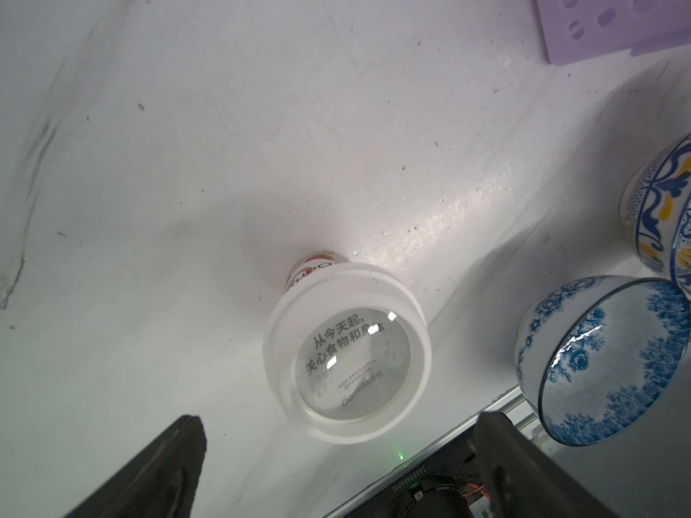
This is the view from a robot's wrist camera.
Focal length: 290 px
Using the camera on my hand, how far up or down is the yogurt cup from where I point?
Up by 0.6 centimetres.
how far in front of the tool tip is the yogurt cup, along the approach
About 2.4 centimetres.
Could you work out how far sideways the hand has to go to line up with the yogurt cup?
Right by 0.7 centimetres.
